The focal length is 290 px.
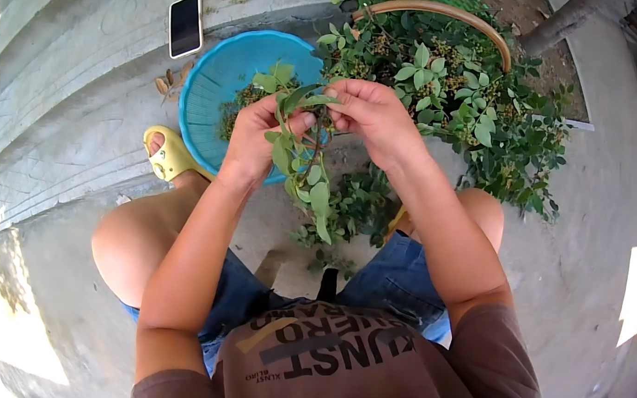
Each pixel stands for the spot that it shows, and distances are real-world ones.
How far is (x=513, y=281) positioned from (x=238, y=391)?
1.067 metres

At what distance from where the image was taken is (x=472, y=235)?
0.992 ft

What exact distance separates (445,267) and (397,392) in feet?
0.527

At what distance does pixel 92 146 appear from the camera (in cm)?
70.1

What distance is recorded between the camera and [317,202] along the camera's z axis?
0.277 meters

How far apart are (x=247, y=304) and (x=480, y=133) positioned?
0.519 metres

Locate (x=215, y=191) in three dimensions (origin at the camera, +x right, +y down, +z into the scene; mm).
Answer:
(-109, -10, 292)

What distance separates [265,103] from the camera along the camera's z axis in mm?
294

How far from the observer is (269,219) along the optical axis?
0.835 metres

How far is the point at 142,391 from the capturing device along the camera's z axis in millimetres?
183

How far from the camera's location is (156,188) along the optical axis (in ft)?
2.818

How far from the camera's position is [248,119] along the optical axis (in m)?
0.288

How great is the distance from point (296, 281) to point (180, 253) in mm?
641

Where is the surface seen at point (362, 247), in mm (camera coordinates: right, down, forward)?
(136, 148, 860)

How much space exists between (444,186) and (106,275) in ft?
1.413

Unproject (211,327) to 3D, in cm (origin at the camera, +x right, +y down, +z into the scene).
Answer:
(-16.4, 19.5, 38.3)

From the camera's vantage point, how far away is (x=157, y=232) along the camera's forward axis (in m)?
0.345
